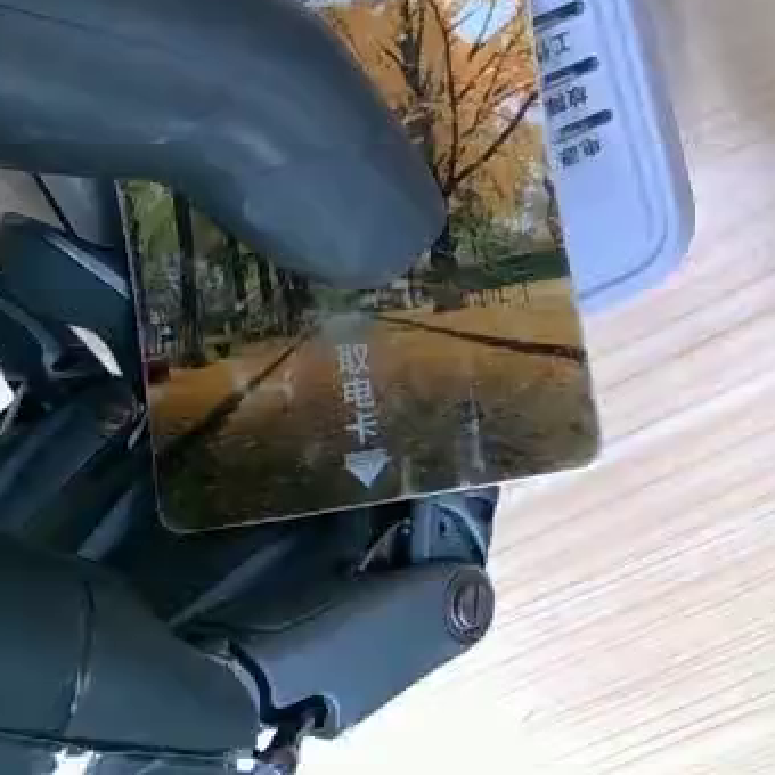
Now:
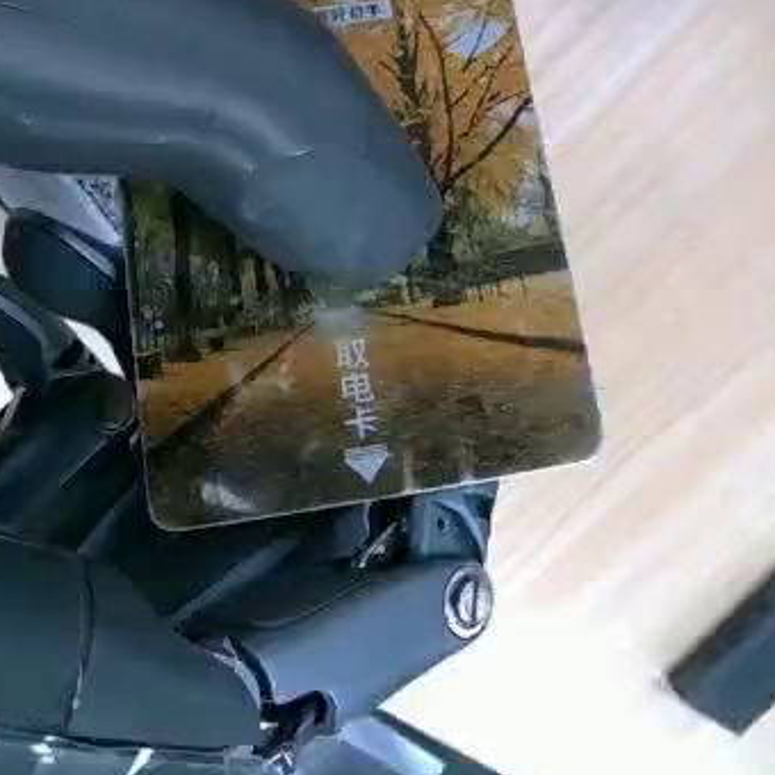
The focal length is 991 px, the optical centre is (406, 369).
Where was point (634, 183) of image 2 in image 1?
out of view
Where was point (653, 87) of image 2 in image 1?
out of view
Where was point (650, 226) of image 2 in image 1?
out of view
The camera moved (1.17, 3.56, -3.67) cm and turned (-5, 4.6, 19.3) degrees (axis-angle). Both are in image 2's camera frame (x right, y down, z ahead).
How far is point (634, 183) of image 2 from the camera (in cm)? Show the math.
Same point in image 1: out of view, so can't triangulate
Depth ≈ 35.4 cm
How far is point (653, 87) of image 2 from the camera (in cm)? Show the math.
Same point in image 1: out of view, so can't triangulate
Depth ≈ 33.1 cm
